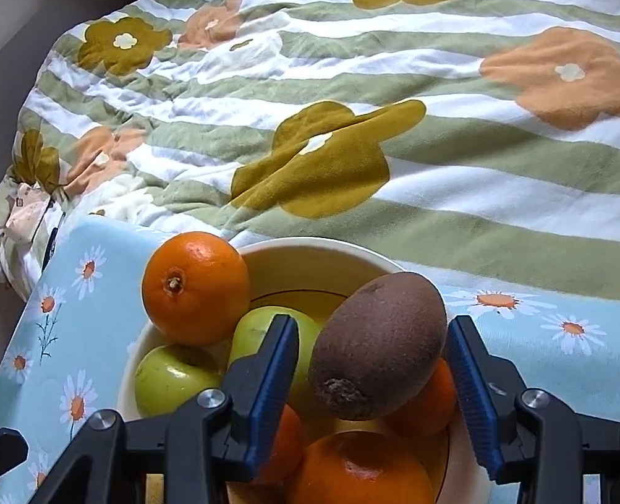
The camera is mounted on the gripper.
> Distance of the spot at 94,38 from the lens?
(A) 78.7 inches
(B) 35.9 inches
B
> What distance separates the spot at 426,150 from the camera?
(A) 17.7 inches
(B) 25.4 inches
A
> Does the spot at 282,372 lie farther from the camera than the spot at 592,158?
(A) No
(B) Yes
A
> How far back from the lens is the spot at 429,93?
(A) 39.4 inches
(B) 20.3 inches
B
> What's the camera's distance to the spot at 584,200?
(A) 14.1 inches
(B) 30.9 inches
A
